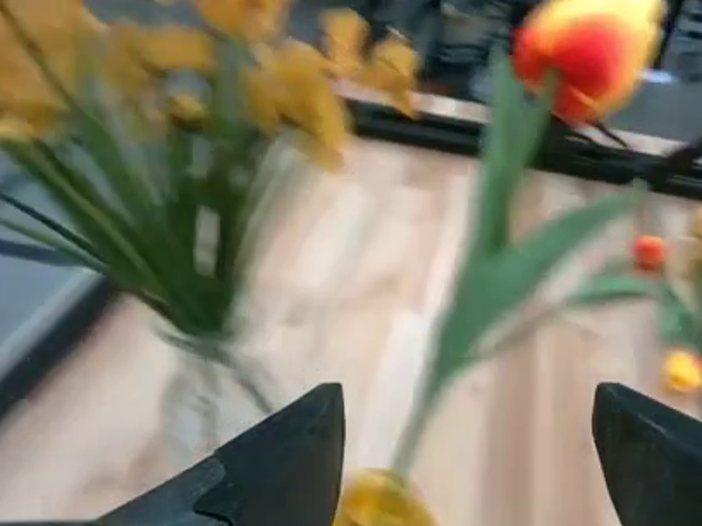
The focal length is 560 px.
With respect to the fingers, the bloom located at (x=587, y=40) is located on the right.
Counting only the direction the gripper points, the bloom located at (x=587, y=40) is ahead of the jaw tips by 6.8 cm.
